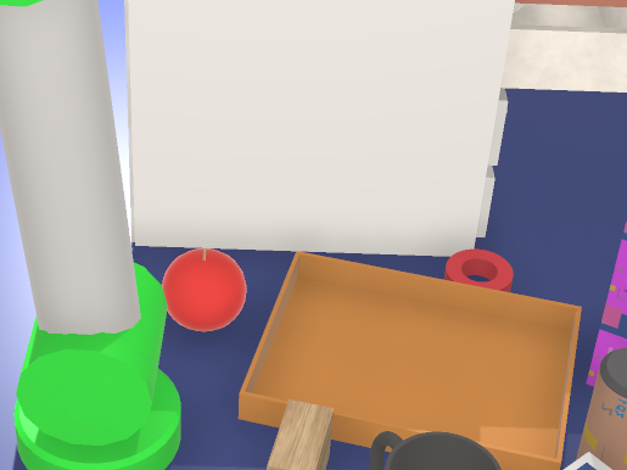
Depth reading at the surface at column 513, row 121? ~1.444 m
what depth is the block seen at column 298, row 462 at ~0.986 m
The surface at column 505, row 80 — depth? ~1.166 m
Find the distance between the surface at column 396, row 214 and the camera. ~1.231 m
Tell me the distance between the block seen at column 298, row 462 and the surface at column 235, row 38. ~0.349 m
